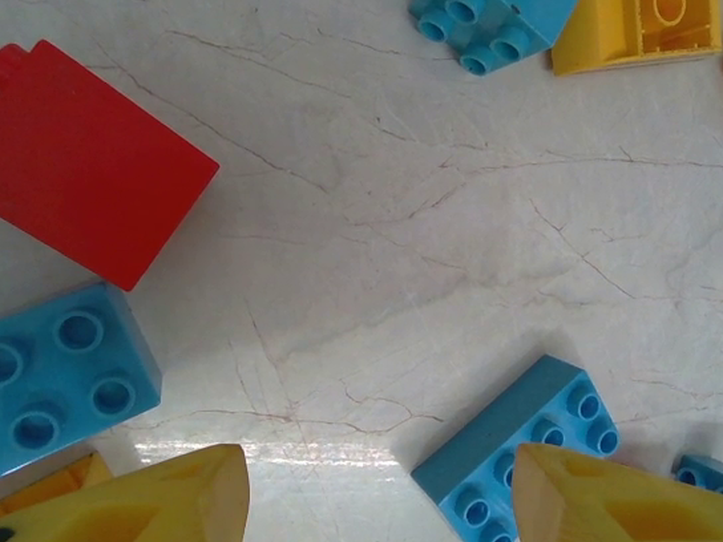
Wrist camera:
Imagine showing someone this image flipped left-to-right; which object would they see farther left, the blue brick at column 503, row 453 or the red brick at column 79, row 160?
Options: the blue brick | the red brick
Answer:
the blue brick
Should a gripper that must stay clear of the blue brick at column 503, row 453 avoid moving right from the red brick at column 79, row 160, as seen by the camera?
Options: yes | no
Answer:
yes
